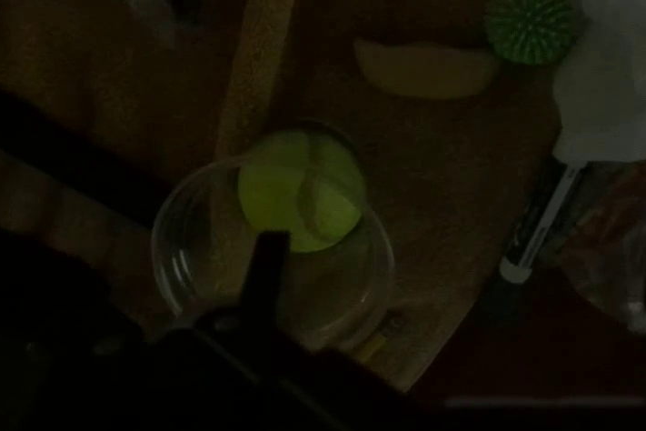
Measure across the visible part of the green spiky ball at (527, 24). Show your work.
Physical span ≈ 3.6 cm
Opposite edges: (491, 45), (568, 1)
Span in the image = √((568 - 491)² + (45 - 1)²) = 89 px
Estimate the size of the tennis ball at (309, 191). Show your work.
Physical span ≈ 5.9 cm
Opposite edges: (237, 191), (363, 191)
Span in the image = 363 - 237 = 126 px
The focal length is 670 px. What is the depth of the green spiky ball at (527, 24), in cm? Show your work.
Depth = focal length · physical span / span in the image = 670 · 3.6 / 89 = 27.1 cm
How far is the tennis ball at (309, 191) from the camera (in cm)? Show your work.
Depth = focal length · physical span / span in the image = 670 · 5.9 / 126 = 31.4 cm
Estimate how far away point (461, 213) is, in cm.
35.5
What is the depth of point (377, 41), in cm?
31.7
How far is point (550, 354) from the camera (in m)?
0.399
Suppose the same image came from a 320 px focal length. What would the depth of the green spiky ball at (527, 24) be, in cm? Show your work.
Depth = focal length · physical span / span in the image = 320 · 3.6 / 89 = 12.9 cm
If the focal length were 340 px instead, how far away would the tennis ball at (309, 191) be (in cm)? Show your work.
Depth = focal length · physical span / span in the image = 340 · 5.9 / 126 = 15.9 cm
